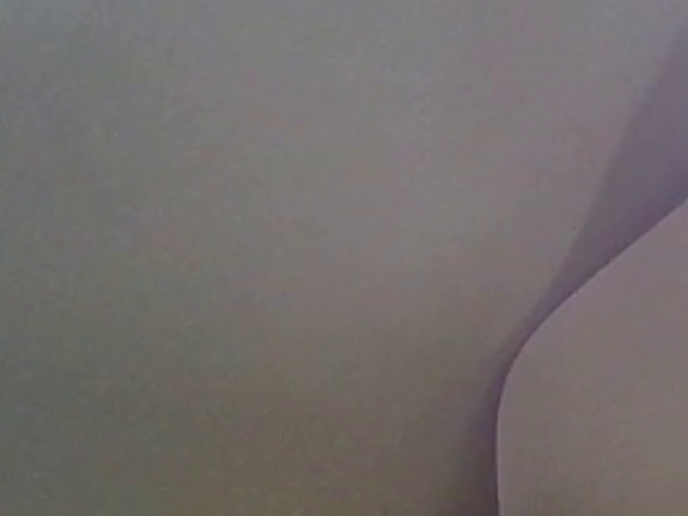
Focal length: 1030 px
depth of the spot at (251, 287)
Answer in centimeters.
8.2 centimetres
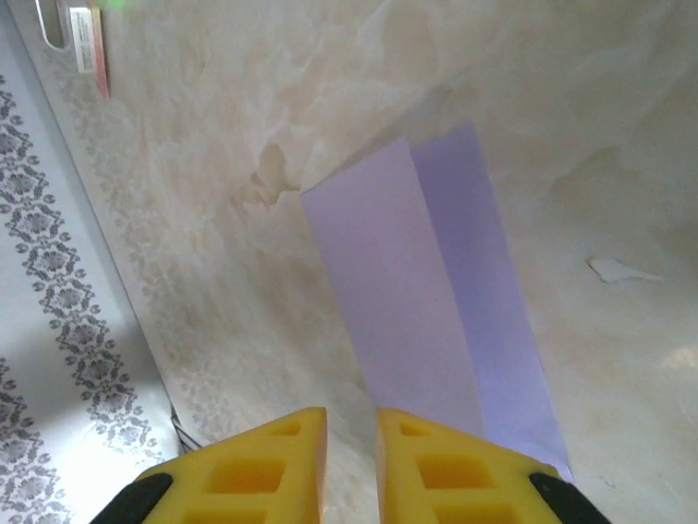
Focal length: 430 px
depth of the spot at (597, 281)
Answer in centimeters.
11.3 centimetres
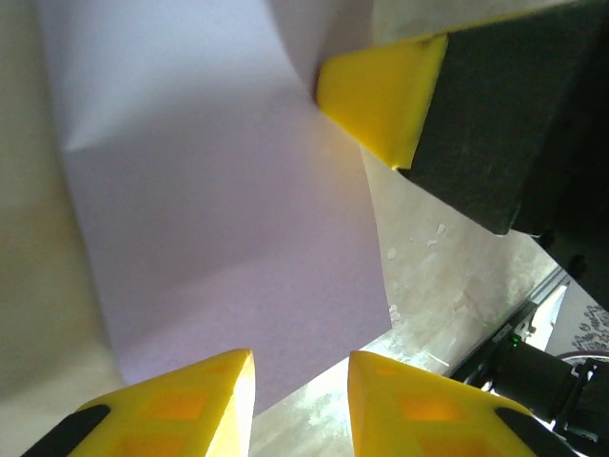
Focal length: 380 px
depth of the spot at (305, 346)
Answer in centimeters.
16.1 centimetres
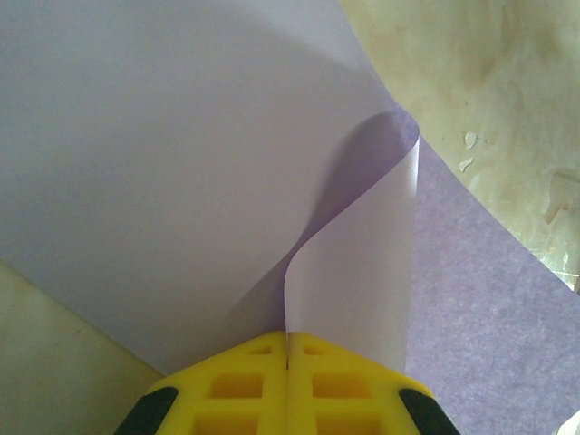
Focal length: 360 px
depth of the spot at (307, 146)
Answer in centimeters.
9.5 centimetres
